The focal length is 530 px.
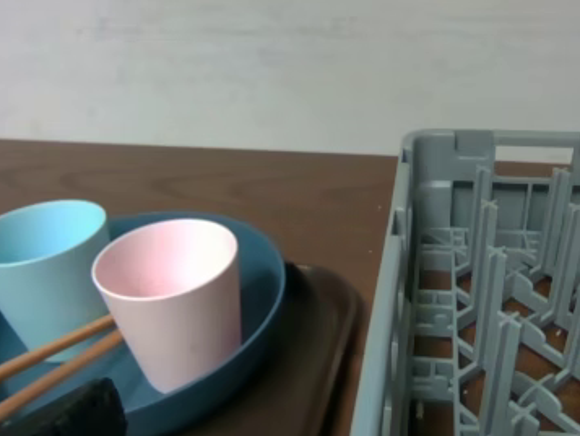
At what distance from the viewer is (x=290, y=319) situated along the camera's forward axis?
372 mm

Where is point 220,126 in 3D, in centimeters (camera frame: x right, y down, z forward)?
(-8.0, -10.9, 65.0)

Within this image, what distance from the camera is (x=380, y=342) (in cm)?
20.3

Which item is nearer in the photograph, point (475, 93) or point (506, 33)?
point (506, 33)

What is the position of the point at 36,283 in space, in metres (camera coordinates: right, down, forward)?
(-0.136, 0.036, 0.307)

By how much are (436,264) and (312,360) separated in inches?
5.14

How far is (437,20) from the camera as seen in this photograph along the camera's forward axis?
0.516 meters

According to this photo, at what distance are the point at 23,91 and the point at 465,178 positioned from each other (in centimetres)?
57.4

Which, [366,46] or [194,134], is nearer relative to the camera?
[366,46]

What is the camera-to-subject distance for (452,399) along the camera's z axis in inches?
11.17

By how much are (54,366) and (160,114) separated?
1.312 feet

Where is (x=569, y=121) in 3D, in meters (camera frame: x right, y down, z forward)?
(0.294, -0.103, 0.521)

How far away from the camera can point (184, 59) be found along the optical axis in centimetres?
62.3

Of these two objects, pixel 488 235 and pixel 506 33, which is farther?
pixel 506 33

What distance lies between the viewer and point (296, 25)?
1.849 ft

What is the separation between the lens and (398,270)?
9.68 inches

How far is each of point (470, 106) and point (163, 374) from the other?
1.358 feet

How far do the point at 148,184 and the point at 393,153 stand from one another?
0.271 m

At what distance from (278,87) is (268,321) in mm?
366

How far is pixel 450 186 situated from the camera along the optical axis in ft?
1.337

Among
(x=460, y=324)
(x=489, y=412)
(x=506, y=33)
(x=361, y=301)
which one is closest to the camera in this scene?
(x=489, y=412)

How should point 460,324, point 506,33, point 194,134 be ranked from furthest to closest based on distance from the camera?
1. point 194,134
2. point 506,33
3. point 460,324

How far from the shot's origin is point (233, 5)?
0.575 m
